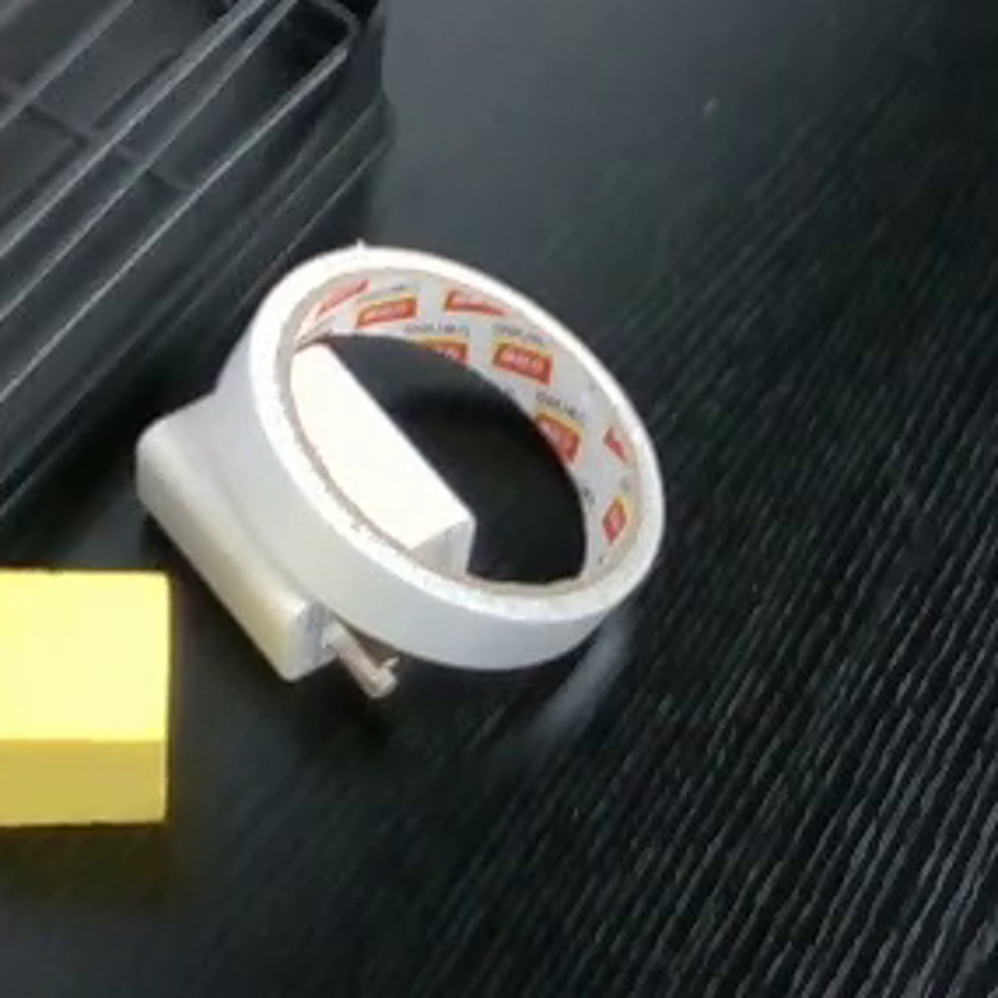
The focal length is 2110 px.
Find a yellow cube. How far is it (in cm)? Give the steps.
Pixel: (64, 691)
Opposite edges: (63, 569), (63, 828)
Apparent size = 828 - 569 = 259 px
Real size: about 5.0 cm
Distance = focal length * real size / apparent size = 2110 * 5.0 / 259 = 40.7 cm
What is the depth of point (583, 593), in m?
0.424
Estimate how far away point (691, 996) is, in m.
0.414
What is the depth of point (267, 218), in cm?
48.7
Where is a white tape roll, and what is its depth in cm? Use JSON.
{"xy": [604, 491], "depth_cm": 45.8}
